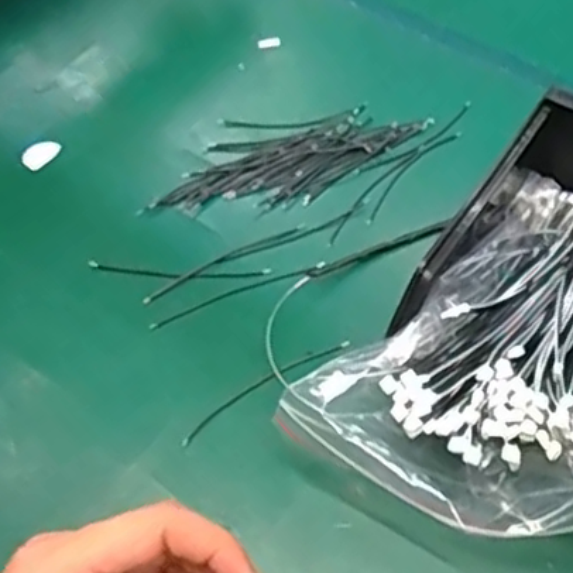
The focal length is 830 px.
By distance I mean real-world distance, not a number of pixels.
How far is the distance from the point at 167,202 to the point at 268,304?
0.337ft

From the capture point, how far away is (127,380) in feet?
1.43

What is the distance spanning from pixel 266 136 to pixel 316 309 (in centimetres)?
14.3

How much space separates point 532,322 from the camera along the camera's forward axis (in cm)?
38.4

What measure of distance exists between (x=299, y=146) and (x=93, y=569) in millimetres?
303

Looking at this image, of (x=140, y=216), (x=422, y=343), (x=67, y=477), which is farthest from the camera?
(x=140, y=216)

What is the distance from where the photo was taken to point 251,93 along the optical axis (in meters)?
0.57

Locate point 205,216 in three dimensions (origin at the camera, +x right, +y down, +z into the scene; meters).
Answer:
(-0.046, -0.041, 0.506)

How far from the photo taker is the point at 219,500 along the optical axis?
39.4 cm

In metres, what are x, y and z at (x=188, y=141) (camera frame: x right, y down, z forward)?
(-0.059, -0.090, 0.539)

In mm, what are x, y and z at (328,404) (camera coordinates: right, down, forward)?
(18, 51, 356)

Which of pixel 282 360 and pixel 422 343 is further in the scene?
pixel 282 360

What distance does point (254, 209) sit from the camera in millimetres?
503

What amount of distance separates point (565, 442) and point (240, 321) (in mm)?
192

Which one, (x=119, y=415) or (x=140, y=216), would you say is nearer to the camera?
(x=119, y=415)

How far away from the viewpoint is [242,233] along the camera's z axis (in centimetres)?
49.6

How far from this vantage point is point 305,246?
19.06 inches

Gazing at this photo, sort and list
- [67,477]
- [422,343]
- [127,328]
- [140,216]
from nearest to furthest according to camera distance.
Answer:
1. [422,343]
2. [67,477]
3. [127,328]
4. [140,216]

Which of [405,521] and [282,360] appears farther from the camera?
[282,360]

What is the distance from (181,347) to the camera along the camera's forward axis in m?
0.45

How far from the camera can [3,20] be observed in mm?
642

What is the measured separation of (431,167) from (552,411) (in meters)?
0.23

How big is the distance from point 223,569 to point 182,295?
7.34 inches
